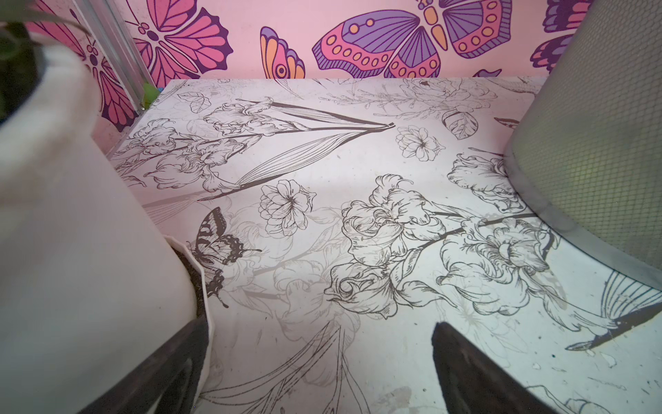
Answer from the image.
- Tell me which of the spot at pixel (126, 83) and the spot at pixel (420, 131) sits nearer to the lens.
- The spot at pixel (420, 131)
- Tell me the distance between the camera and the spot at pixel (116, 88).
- 0.361 m
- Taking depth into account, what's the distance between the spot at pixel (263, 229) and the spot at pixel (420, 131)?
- 0.231 m
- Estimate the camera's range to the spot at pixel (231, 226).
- 0.207 m
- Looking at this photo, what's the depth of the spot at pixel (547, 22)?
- 0.357 m
